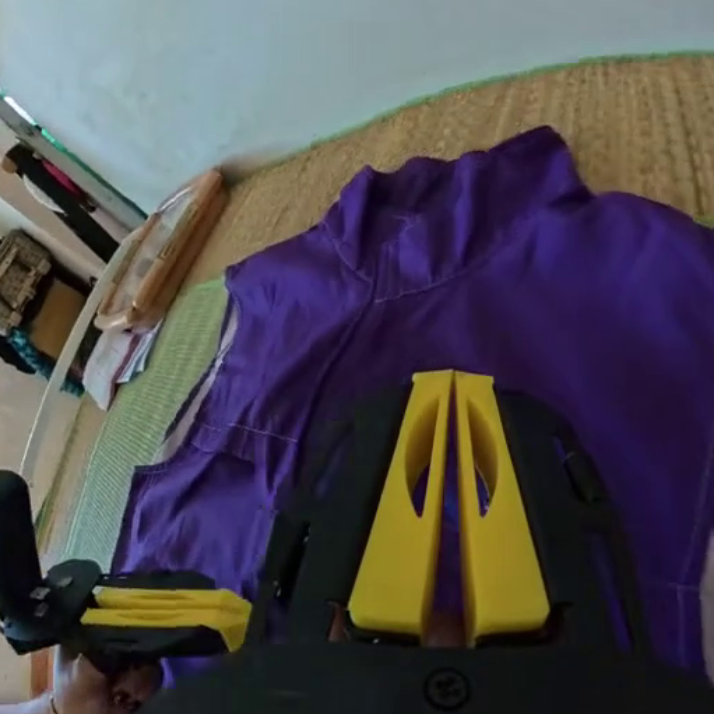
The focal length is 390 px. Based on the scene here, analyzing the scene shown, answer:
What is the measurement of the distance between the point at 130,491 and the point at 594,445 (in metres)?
0.508

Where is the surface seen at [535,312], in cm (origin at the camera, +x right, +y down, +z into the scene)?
(10.6, -2.8, 21.6)

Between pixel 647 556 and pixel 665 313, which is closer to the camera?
pixel 647 556

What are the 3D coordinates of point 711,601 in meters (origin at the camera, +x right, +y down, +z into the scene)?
(0.147, 0.106, 0.099)

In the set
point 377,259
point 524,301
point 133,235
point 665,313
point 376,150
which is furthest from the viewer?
point 133,235

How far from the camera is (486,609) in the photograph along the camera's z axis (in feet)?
0.178

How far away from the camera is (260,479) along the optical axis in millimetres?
311

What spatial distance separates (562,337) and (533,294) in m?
0.038

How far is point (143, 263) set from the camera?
824 millimetres

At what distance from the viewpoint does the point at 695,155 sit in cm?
19.4

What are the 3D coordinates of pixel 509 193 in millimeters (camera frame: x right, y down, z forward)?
(109, -125, 265)

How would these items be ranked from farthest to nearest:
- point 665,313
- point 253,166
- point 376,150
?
1. point 253,166
2. point 376,150
3. point 665,313

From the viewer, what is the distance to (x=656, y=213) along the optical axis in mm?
180

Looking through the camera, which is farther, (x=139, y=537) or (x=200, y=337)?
(x=200, y=337)

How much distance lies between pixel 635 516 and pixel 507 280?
6.42 inches

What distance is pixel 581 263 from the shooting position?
0.206 metres

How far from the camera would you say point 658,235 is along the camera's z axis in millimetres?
174

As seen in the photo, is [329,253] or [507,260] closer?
[507,260]

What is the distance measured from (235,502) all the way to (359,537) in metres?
0.287

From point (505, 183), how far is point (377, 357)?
0.541 feet

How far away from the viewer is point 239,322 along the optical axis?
0.458 meters

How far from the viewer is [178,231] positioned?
2.203 feet

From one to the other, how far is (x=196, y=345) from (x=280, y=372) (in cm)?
24.7
